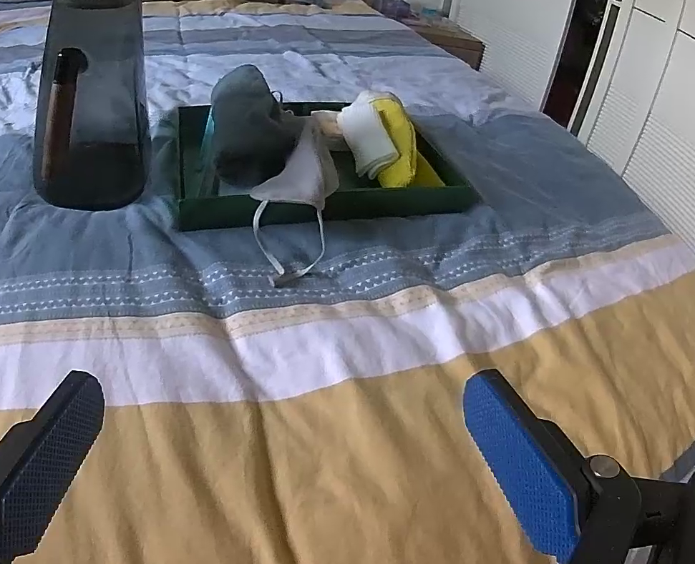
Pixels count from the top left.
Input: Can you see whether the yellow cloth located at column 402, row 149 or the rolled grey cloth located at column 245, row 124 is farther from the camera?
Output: the yellow cloth
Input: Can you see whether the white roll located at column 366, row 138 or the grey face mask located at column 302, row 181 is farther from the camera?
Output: the white roll
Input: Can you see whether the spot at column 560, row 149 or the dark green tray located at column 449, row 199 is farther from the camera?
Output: the spot at column 560, row 149
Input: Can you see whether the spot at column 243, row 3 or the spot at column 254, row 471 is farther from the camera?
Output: the spot at column 243, row 3
